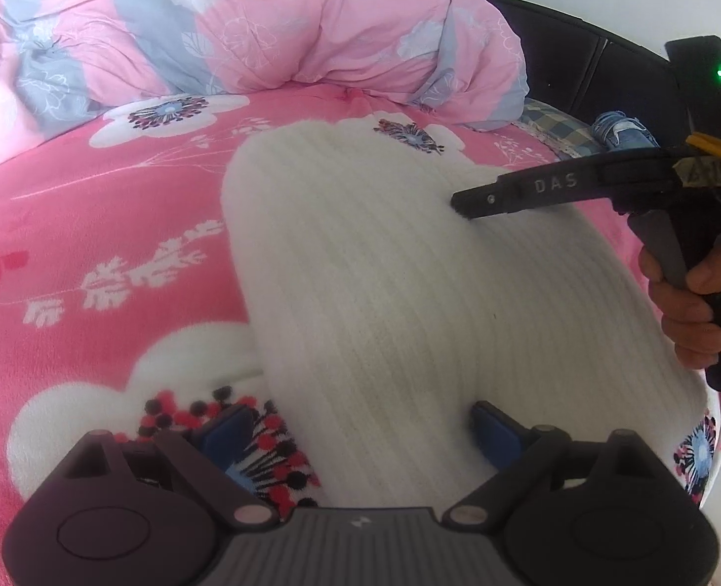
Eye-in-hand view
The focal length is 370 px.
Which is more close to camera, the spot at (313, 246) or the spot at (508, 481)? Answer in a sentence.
Measured from the camera, the closer of the spot at (313, 246) and the spot at (508, 481) is the spot at (508, 481).

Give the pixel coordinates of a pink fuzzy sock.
I don't see any pink fuzzy sock in this image.

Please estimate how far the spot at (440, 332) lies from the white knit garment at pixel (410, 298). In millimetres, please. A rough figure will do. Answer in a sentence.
The distance of the spot at (440, 332) from the white knit garment at pixel (410, 298) is about 19 mm.

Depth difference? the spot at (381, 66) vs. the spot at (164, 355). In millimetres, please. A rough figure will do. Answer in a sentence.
From the camera, the spot at (381, 66) is more distant than the spot at (164, 355) by 416 mm.

